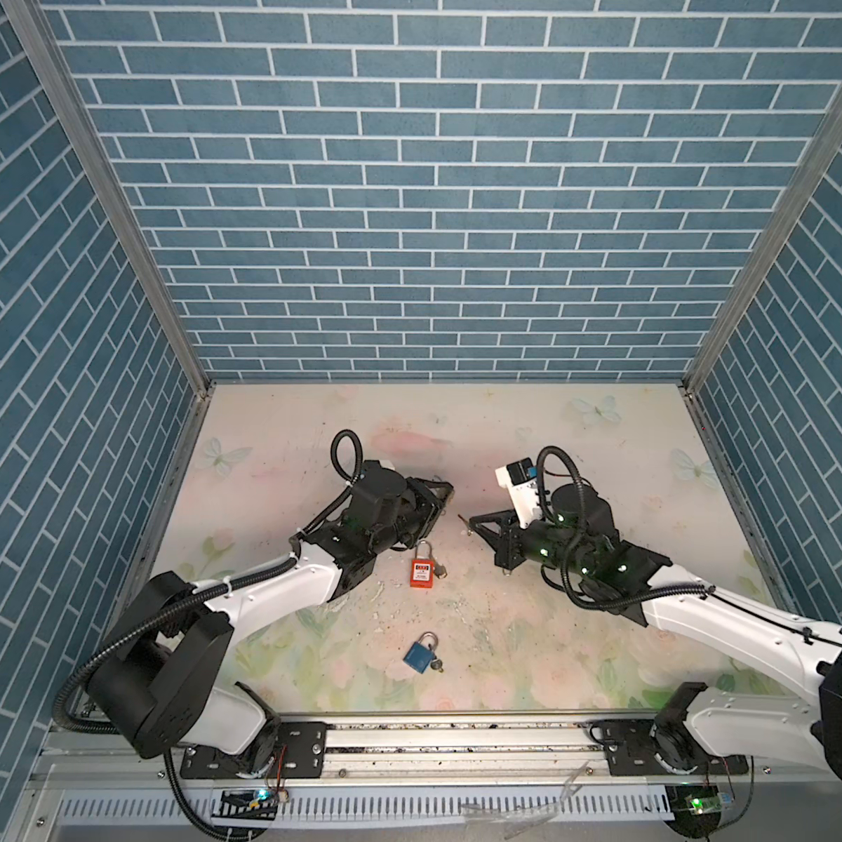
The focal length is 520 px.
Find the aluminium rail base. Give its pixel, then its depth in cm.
(402, 779), 73.5 cm
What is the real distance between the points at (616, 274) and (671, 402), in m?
0.36
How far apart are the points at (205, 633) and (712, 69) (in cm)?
100.4
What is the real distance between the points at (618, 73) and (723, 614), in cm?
76.7
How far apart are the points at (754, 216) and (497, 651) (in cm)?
91.1
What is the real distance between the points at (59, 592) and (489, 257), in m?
0.93
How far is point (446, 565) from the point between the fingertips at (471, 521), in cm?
17.9
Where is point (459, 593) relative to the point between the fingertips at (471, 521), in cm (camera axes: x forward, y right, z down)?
10.8, -1.2, 14.7
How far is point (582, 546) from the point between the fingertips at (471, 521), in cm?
21.1
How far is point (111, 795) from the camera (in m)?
0.71
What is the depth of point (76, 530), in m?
0.83
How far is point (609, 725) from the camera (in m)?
0.77
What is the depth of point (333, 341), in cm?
118.4
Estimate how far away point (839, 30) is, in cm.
74.5
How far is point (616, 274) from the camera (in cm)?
105.0
